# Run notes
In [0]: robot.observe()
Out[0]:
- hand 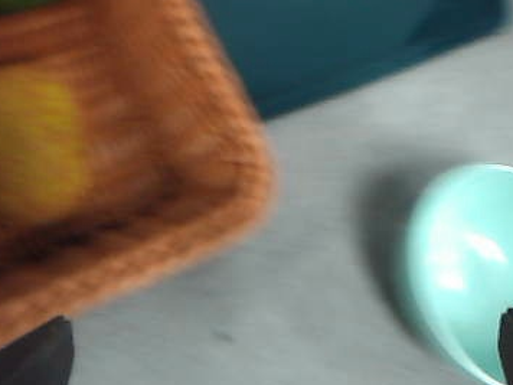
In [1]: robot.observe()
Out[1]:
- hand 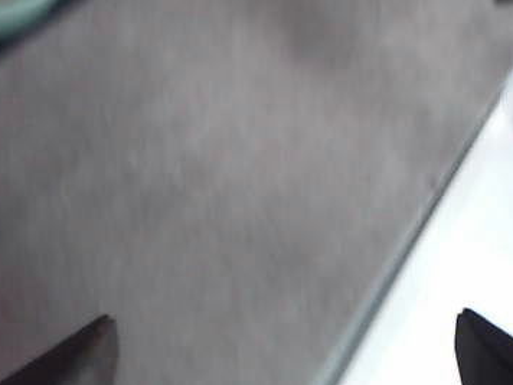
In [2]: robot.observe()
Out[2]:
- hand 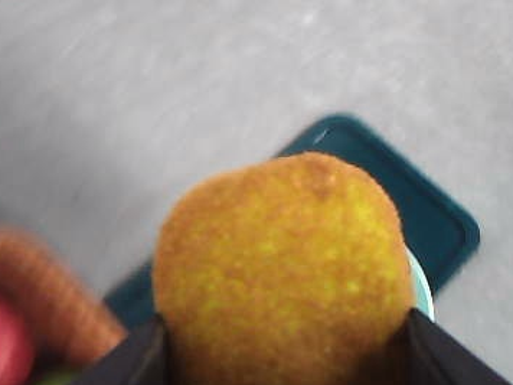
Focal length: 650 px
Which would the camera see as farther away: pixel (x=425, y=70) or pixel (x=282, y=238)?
pixel (x=425, y=70)

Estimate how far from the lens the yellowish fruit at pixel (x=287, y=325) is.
0.109 m

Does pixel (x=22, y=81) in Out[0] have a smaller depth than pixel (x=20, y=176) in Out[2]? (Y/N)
Y

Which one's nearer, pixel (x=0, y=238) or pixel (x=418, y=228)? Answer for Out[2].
pixel (x=0, y=238)

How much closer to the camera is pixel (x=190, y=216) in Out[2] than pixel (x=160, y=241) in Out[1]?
0.238 m

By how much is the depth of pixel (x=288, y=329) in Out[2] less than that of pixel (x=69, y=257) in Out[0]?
0.189 m

